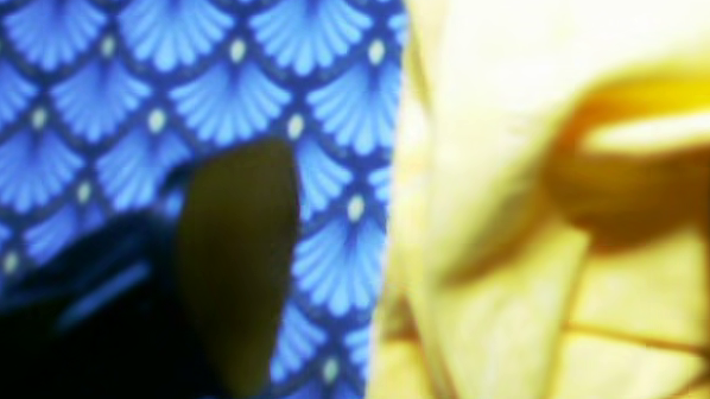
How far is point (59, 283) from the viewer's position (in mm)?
76

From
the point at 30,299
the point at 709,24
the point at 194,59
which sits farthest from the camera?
the point at 194,59

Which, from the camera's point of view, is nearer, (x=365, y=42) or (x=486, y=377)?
(x=486, y=377)

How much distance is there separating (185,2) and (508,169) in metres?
0.118

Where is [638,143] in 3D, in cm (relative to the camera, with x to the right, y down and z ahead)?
(5.3, -1.1, 11.4)

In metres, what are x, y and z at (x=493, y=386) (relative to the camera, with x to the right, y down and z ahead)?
(0.025, 0.034, 0.114)

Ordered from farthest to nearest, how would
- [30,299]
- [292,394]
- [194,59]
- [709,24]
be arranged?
[194,59]
[292,394]
[709,24]
[30,299]

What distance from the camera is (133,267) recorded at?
7.7cm

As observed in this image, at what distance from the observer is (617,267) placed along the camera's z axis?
12.7 centimetres

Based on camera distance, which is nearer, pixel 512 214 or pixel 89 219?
pixel 512 214

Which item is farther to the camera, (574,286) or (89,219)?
(89,219)

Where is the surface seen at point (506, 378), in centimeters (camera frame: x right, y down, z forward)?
(2.8, 3.3, 11.5)

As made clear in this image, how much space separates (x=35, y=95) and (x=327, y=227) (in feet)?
0.311

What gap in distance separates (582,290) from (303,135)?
8.2 centimetres

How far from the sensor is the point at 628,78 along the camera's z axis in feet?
0.361

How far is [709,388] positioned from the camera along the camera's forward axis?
0.393ft

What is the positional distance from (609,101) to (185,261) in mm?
78

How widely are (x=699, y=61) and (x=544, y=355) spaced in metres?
0.063

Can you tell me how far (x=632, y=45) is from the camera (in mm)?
111

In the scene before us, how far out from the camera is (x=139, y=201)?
188 mm

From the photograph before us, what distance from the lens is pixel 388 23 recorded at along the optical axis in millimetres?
168

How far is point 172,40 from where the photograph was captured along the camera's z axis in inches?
7.49

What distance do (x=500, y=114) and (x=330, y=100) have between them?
0.227 ft
